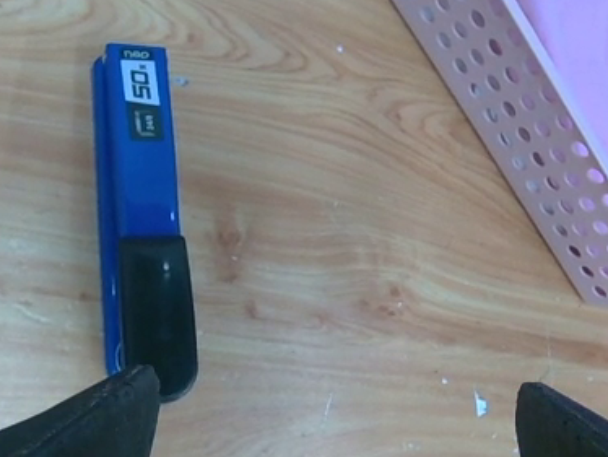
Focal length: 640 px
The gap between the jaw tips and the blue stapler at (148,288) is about 12 centimetres.
